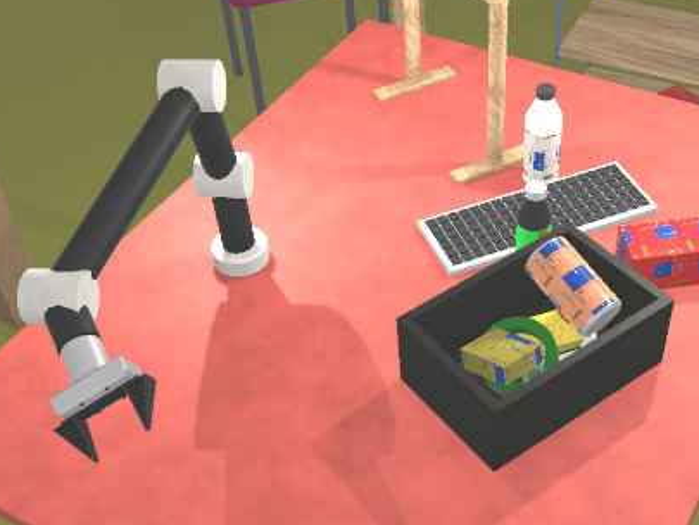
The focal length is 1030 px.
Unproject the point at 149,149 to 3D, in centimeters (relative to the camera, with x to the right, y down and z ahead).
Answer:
(-24.4, -13.8, 128.4)

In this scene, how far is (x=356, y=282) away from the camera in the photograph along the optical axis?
1.559 meters

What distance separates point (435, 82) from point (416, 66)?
0.058 meters

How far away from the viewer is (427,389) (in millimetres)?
1348

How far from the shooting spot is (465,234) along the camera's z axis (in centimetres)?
159.6

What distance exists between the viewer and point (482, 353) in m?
1.303

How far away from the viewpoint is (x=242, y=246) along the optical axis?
1.568 meters

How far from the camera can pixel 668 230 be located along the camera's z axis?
1487mm

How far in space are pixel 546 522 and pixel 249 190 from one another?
0.635 metres

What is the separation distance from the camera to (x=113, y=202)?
4.106 ft

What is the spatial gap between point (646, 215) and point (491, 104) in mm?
301

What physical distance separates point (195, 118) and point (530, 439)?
59.1cm

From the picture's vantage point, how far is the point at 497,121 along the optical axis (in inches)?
65.43

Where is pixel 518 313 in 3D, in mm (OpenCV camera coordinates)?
(243, 73, 1469)

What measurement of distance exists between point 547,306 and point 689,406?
0.834ft

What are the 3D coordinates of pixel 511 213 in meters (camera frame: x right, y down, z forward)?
(0.257, -0.078, 1.625)

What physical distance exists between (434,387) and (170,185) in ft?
5.750

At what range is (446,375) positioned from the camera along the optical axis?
50.24 inches
